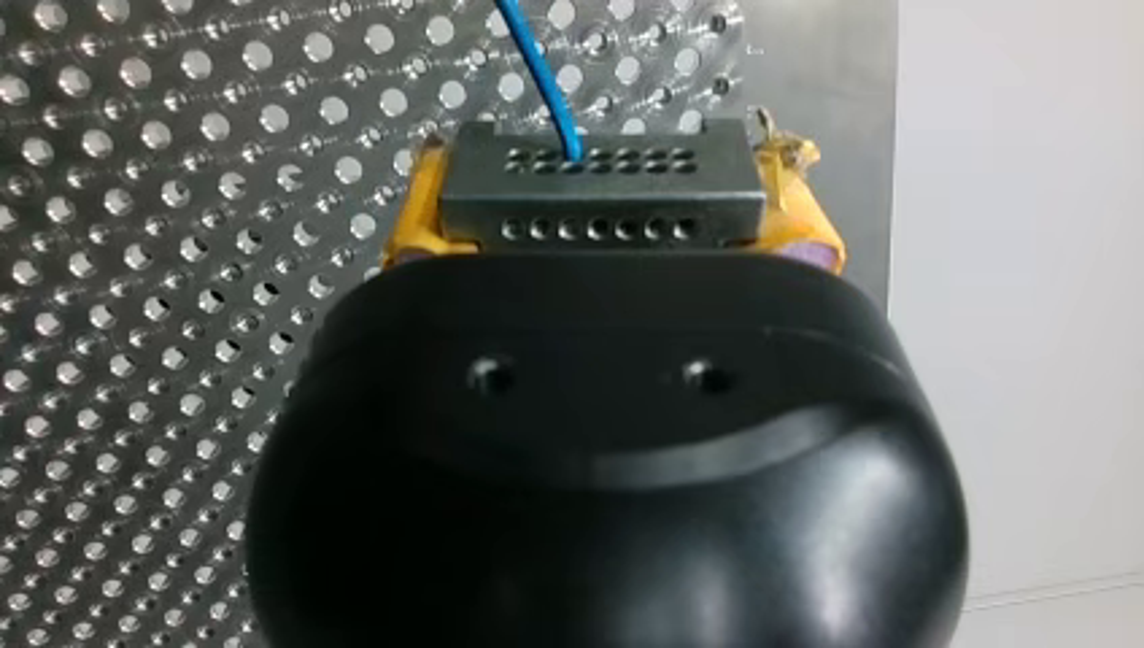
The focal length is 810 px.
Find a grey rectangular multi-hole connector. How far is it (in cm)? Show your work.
Pixel: (656, 190)
Endpoints: (443, 186), (759, 183)
Size in pixels = √((759 − 443)² + (186 − 183)²) = 316 px
Actual size ≈ 4.9 cm
Distance from the camera = focal length × actual size ÷ size in pixels = 810 × 4.9 ÷ 316 = 12.6 cm
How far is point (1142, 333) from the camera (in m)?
1.109
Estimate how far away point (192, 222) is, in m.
0.286
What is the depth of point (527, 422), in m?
0.069
